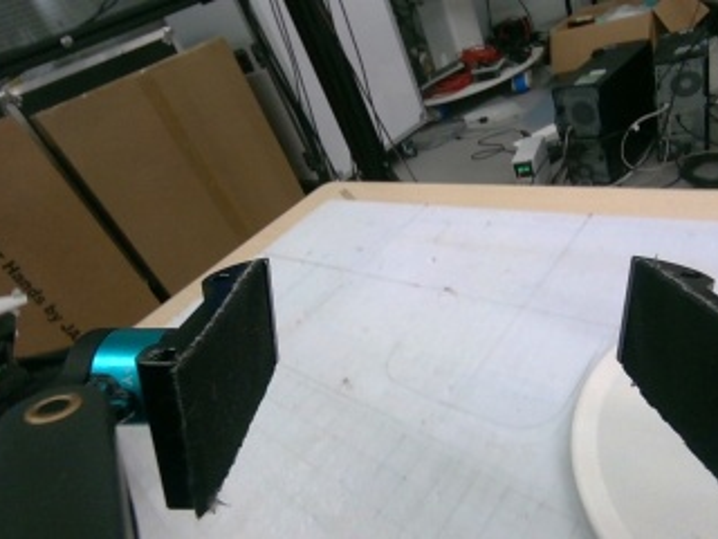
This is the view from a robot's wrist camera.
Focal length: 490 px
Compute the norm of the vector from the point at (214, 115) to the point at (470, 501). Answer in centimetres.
It comes to 199.1 cm.
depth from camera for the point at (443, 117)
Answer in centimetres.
Close to 273.8 cm.
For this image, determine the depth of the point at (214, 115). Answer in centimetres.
199.4 cm, roughly.
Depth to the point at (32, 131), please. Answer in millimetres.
Roughly 1742 mm.
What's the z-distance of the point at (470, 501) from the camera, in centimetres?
Somewhere near 25.8 cm.
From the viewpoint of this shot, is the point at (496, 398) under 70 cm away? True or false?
True
